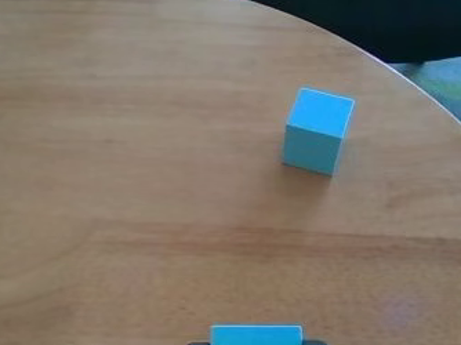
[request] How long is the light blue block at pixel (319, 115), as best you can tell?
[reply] 4.1 cm
